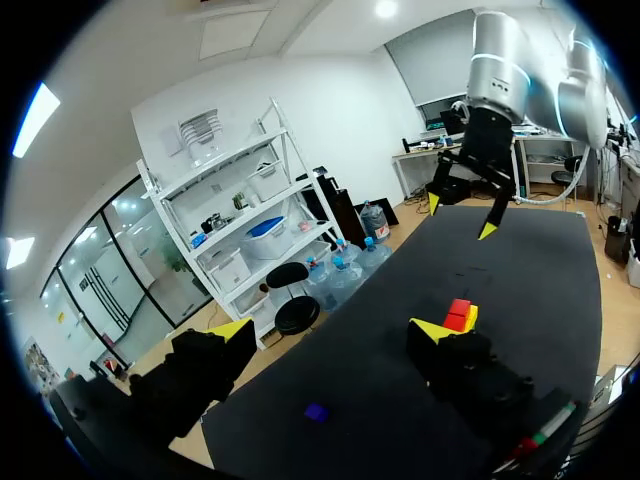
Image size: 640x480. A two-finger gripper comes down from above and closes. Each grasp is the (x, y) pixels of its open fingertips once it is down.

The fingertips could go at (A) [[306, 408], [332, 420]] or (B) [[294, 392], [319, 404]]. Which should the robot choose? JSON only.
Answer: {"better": "A", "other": "finger_hits_object"}

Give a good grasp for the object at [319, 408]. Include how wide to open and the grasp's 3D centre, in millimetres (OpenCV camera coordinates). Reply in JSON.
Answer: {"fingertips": [[303, 408], [336, 420]], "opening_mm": 79, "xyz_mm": [-21, 324, 305]}

